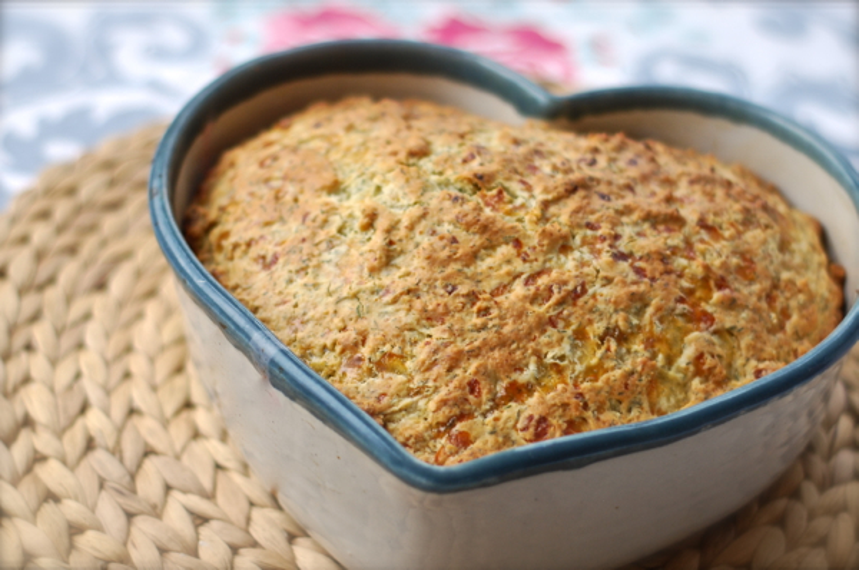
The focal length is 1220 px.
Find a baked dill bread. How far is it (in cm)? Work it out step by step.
Pixel: (511, 269)
Edge pixels: (185, 229), (838, 310)
Apparent size = √((838 − 185)² + (310 − 229)²) = 658 px
Real size ≈ 20.0 cm
Depth = focal length × real size / apparent size = 1220 × 20.0 / 658 = 37.1 cm
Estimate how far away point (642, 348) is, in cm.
35.8
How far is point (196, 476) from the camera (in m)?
0.390
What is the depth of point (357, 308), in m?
0.359
